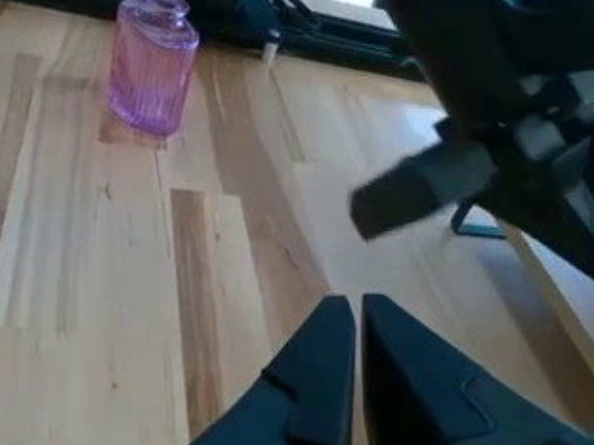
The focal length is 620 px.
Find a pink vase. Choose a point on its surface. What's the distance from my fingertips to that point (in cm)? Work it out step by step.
Where the fingertips would meet: at (356, 324), depth ≈ 10.9 cm
Pink vase: at (155, 33), depth ≈ 39.2 cm
Ahead = object depth - fingertip depth = 39.2 - 10.9 = 28.3 cm
Right of the fingertips ≈ -9.9 cm
Down from the fingertips ≈ -13.5 cm
Distance = √(ahead² + right² + down²) = √(28.3² + (-9.9)² + (-13.5)²) = 32.9 cm
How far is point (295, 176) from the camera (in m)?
0.435
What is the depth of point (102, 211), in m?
0.350
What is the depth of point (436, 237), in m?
0.432
